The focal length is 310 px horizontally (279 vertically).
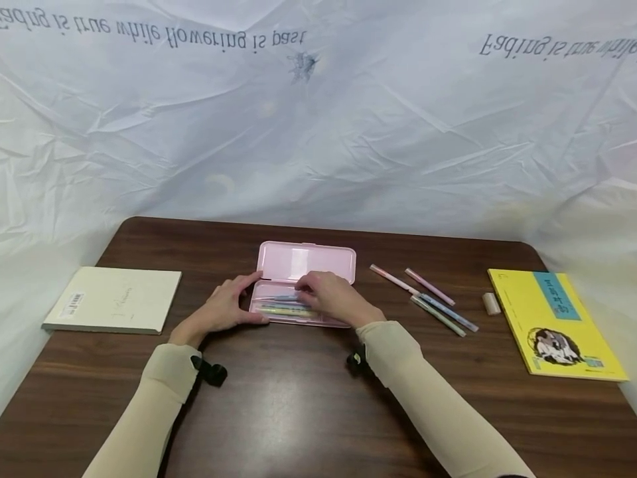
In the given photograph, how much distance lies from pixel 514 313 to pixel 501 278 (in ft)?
0.295

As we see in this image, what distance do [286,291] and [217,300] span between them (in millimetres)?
142

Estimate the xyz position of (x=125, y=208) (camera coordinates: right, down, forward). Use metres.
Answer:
(-0.442, -0.078, 0.676)

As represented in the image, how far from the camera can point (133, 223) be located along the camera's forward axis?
0.710 metres

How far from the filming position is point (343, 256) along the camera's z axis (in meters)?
0.634

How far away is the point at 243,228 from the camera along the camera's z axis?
75.5 cm

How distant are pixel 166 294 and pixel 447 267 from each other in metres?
0.602

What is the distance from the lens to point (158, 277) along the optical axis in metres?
0.615

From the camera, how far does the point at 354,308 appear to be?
501 mm

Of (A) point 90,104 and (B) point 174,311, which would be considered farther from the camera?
(B) point 174,311

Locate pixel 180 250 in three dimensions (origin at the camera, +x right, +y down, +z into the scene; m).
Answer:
(-0.311, 0.029, 0.675)

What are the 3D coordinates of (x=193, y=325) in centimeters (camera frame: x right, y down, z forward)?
(-19.9, 15.3, 47.9)

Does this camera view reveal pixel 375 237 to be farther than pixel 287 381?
Yes

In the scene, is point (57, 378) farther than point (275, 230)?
No

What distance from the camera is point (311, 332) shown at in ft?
1.875

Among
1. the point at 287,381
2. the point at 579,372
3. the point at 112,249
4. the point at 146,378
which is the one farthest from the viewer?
the point at 112,249

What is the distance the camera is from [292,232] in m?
0.771

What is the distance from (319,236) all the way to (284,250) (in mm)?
147

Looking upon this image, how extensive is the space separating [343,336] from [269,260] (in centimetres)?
21.8

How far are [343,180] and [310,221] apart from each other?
0.518 feet

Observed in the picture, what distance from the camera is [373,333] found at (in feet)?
1.516

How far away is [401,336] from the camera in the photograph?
45.1 cm

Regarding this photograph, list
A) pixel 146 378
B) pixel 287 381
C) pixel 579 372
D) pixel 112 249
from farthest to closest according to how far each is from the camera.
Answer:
pixel 112 249
pixel 579 372
pixel 287 381
pixel 146 378
